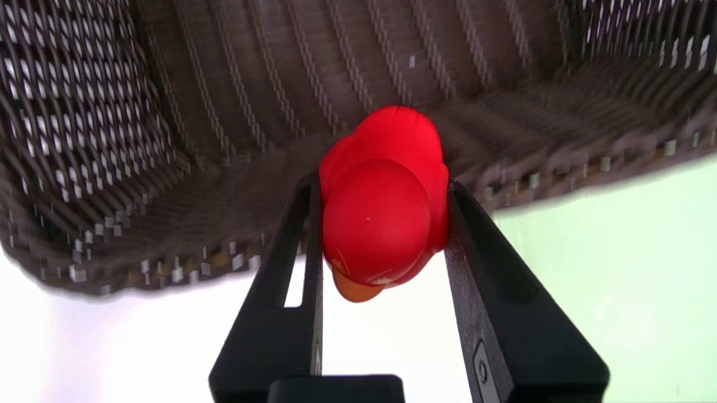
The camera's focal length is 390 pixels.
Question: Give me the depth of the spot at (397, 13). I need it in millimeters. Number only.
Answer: 213

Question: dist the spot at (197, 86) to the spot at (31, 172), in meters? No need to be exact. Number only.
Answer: 0.10

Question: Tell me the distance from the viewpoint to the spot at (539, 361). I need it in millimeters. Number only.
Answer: 66

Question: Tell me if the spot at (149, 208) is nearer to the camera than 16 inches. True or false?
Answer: True

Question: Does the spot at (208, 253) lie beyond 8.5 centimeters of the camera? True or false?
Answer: True

